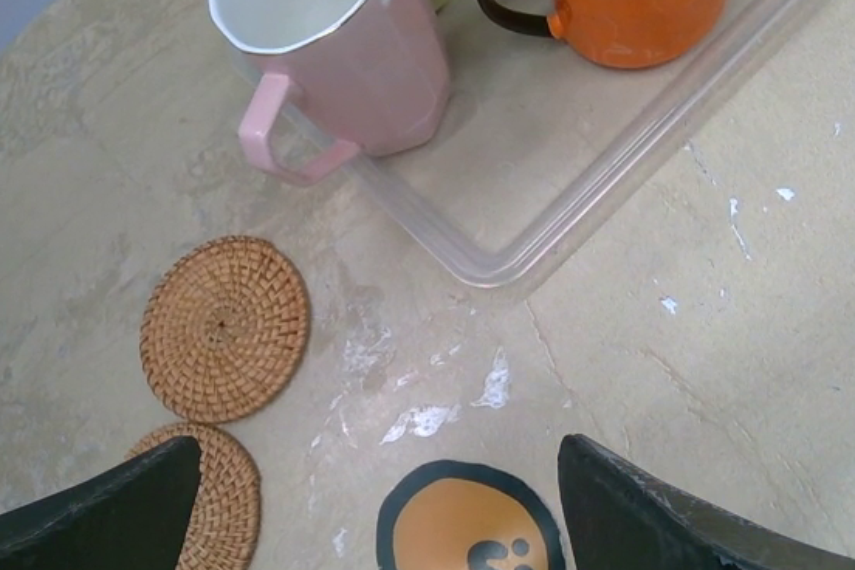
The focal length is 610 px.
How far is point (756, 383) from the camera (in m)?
0.256
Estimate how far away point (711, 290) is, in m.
0.269
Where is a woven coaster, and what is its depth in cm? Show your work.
Location: (225, 326)
Endpoints: (158, 396), (290, 265)
Span in pixels = √((290 - 158)² + (396 - 265)²) = 186 px
Real span ≈ 10.6 cm
Depth = focal length × real span / span in pixels = 610 × 10.6 / 186 = 34.8 cm
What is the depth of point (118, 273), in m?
0.376
